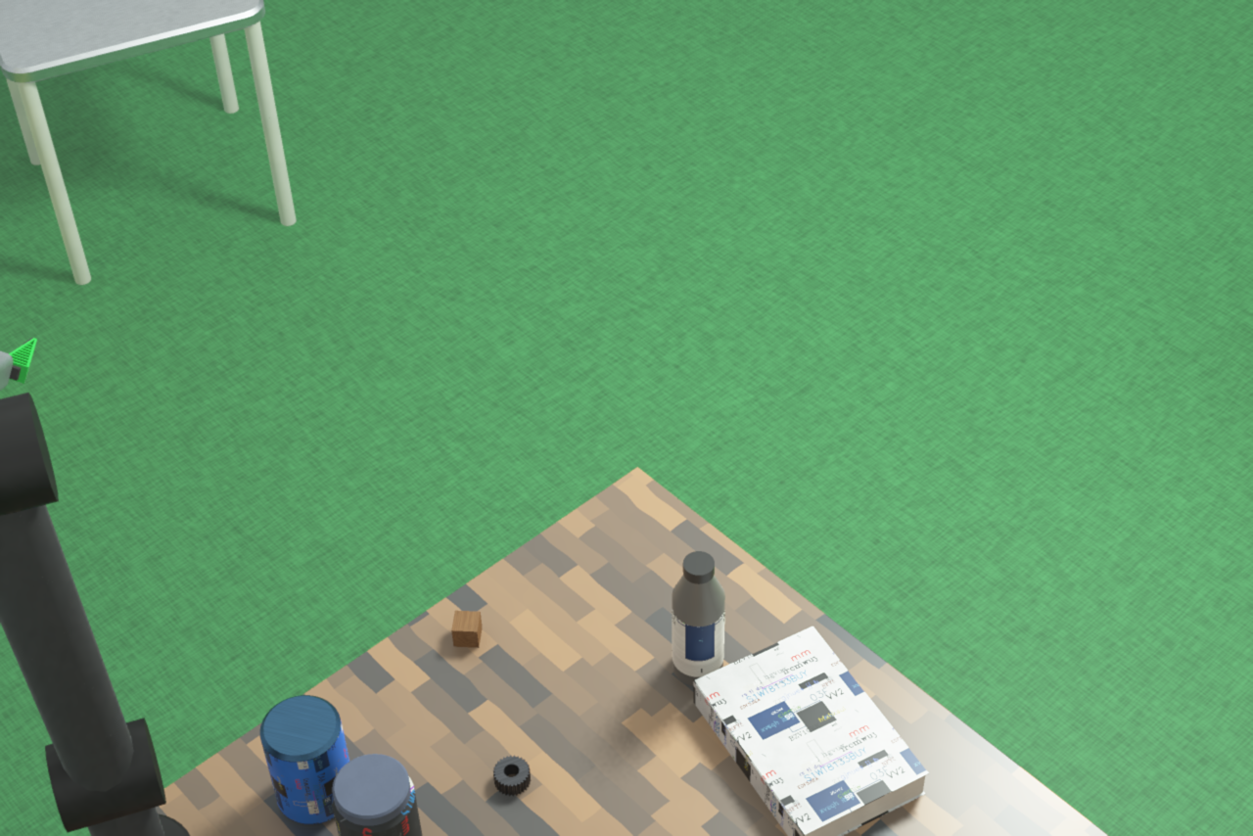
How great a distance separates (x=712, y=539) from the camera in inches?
81.27

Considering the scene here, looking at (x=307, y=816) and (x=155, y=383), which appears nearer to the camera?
(x=307, y=816)

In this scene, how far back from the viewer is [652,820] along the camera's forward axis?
182.1cm

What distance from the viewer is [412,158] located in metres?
3.69

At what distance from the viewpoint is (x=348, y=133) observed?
12.280 ft

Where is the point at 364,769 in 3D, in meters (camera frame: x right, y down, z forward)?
(-0.234, 0.315, 1.737)

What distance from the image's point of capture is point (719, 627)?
187.9 cm

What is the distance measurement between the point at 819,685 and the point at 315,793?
0.49 m

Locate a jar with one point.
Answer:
[375, 799]

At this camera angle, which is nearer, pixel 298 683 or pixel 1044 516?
pixel 298 683

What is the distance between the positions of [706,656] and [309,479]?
4.417 feet

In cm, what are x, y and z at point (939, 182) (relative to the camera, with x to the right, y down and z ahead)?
(58.0, -43.6, 360.0)

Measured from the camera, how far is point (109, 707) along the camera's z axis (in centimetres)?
156.3

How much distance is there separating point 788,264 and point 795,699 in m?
1.67

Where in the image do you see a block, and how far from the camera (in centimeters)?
(467, 628), 195.3 centimeters

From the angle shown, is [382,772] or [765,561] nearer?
[382,772]

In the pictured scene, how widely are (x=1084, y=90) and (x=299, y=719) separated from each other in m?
2.52

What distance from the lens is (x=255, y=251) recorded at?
350.2 centimetres

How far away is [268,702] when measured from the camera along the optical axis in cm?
279.4
